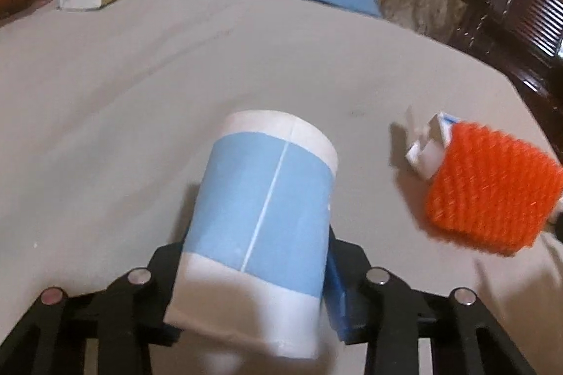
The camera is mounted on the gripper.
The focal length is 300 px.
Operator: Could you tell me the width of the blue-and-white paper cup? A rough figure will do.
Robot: 41 millimeters
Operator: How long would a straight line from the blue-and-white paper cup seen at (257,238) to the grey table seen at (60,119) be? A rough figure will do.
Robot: 196 millimeters
